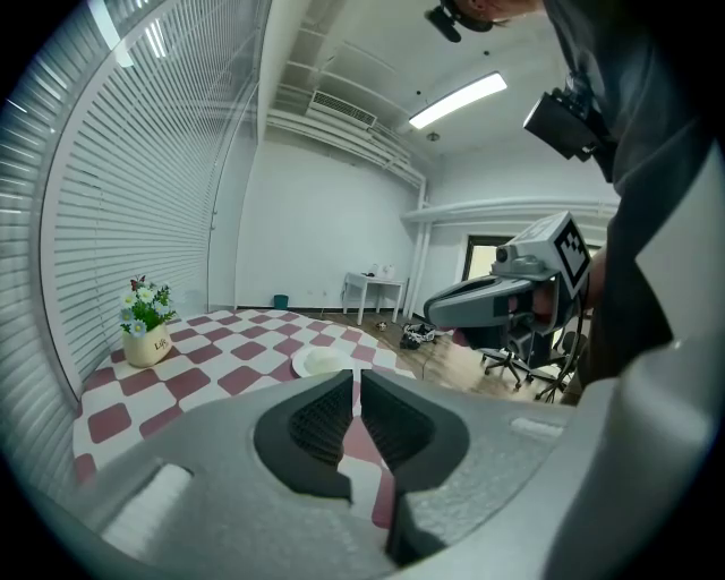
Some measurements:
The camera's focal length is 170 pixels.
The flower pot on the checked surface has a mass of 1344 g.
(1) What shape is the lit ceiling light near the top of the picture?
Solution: It is a long, narrow rectangle.
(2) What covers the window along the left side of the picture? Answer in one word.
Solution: Blinds
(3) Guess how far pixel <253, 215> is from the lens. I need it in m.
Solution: 1.98
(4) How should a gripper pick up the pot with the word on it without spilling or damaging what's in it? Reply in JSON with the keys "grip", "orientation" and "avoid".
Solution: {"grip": "hold the sides of the pot gently but firmly", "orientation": "keep it upright", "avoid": "squeezing or pulling on the flowers and leaves"}
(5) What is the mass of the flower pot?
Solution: The flower pot has a mass of 1344 g.
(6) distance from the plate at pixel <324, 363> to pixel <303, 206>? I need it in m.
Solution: 2.51
